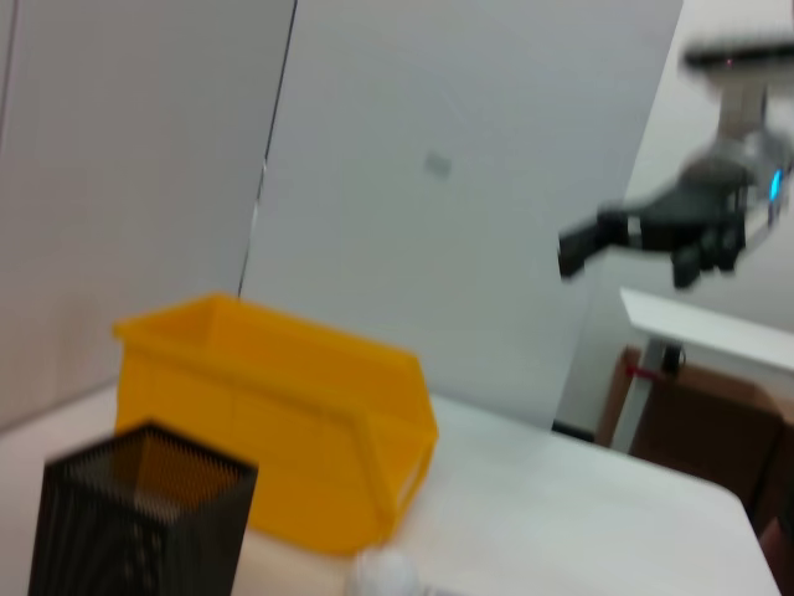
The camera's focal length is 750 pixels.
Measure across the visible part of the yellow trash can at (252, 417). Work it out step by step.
Real span ≈ 23.6 cm
Edges: (121, 376), (425, 471)
Span in the image = √((425 - 121)² + (471 - 376)²) = 318 px
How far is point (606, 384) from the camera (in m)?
2.754
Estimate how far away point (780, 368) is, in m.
1.841
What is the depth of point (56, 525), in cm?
34.4
